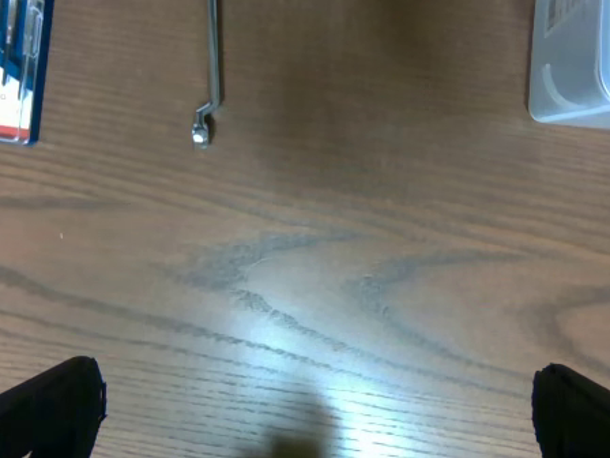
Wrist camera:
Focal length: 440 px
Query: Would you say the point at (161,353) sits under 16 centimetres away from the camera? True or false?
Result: false
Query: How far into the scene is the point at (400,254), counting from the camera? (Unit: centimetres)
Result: approx. 27.0 centimetres
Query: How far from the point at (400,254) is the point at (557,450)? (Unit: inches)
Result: approx. 7.4 inches
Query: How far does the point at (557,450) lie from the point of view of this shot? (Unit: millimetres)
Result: approx. 84 millimetres
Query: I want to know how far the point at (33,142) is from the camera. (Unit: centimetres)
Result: approx. 27.6 centimetres
